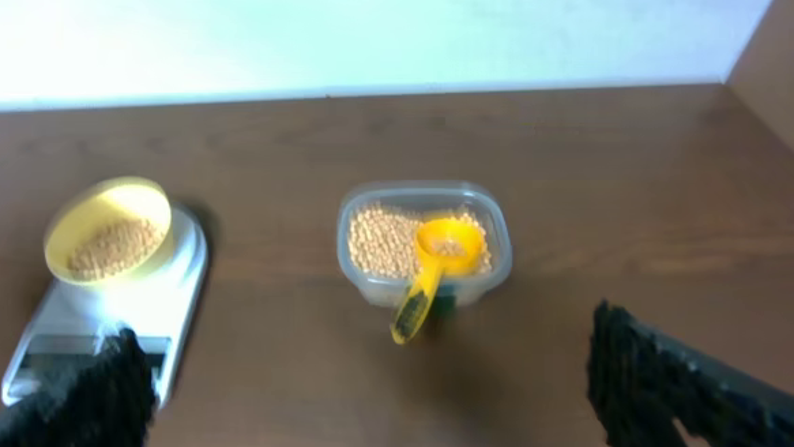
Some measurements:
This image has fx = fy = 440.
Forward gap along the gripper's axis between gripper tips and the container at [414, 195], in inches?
13.6 inches
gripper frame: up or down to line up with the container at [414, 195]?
down
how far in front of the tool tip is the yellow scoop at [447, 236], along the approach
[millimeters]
322 millimeters
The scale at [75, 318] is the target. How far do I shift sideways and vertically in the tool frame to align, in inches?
left by 10.8 inches, down by 8.2 inches
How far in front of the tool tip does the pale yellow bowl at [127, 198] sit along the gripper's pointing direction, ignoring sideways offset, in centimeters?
35.1 centimeters
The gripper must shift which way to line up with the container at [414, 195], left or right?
right
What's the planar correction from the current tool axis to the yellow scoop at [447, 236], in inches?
right by 3.6 inches, down by 5.7 inches
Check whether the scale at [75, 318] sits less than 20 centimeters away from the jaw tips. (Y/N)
N
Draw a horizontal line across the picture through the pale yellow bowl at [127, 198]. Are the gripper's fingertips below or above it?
below
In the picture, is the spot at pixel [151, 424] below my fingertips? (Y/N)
Y
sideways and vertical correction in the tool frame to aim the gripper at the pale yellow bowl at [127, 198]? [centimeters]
left by 24.1 centimeters, down by 11.5 centimeters
